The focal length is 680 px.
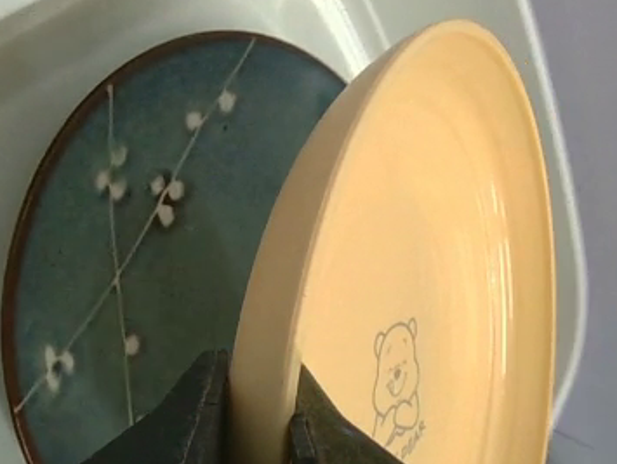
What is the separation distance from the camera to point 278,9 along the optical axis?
11.93 inches

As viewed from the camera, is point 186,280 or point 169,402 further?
point 186,280

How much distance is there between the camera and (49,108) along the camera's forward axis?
225 millimetres

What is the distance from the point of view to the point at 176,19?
26.2 centimetres

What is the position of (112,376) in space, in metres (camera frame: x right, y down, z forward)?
(-0.067, 0.049, 0.224)

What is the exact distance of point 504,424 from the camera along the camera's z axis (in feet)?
0.87

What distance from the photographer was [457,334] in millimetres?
252

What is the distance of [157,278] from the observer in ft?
0.79

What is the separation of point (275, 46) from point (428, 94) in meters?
0.09

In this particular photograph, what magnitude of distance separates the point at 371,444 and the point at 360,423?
10.4 cm

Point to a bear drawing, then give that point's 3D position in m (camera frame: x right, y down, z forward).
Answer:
(397, 376), at (0.028, 0.046, 0.216)

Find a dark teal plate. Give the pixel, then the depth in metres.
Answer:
(136, 235), 0.234 metres

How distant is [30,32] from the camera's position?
0.21m

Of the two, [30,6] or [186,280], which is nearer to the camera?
[30,6]

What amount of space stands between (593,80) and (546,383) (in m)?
0.15

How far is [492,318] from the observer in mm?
265

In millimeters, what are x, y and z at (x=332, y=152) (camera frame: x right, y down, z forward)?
(4, -15, 131)

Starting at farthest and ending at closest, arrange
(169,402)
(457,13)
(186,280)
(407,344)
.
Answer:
(457,13) → (186,280) → (407,344) → (169,402)

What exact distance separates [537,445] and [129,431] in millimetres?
209
